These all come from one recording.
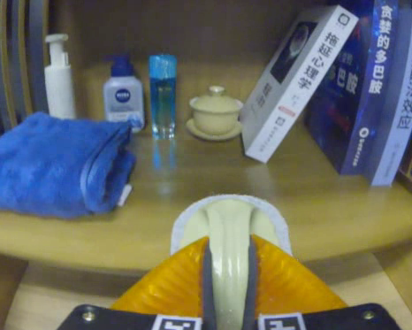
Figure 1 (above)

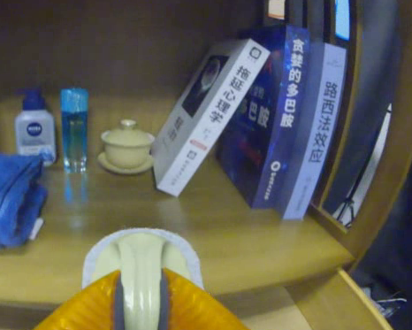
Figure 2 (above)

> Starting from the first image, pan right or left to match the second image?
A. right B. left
A
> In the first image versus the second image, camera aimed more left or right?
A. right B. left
B
